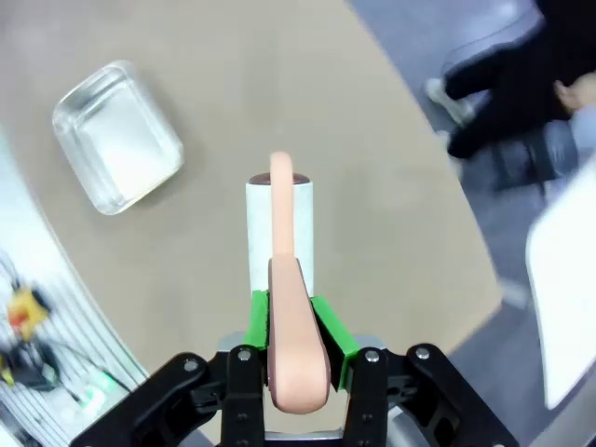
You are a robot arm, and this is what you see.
(1) closest to cam between the table at pixel [372, 186] and the lint roller at pixel [280, 234]? Reply in plain English.
Solution: Closer: the lint roller
(2) Give me the depth of pixel [260, 277]. Reply in plain English.
Solution: About 20.6 centimeters.
(3) Nearer to camera: pixel [524, 406], or pixel [343, 123]? Reply in plain English.
Solution: Pretty sure it's pixel [343, 123].
(4) How much more remote from the camera is pixel [555, 357] than the pan at pixel [116, 139]? Reply in plain English.
Solution: About 25.6 centimeters.
